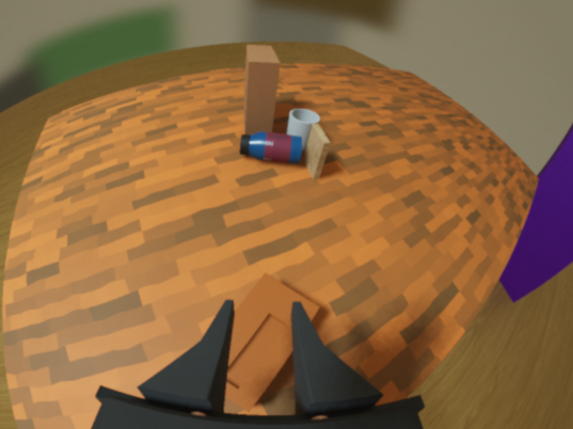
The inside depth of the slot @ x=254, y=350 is 5 mm.
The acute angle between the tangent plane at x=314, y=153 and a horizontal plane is 90°.
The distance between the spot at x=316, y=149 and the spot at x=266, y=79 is 120 mm.
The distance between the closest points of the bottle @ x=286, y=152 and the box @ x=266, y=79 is 18 mm.
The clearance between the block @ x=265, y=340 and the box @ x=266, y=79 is 240 mm.
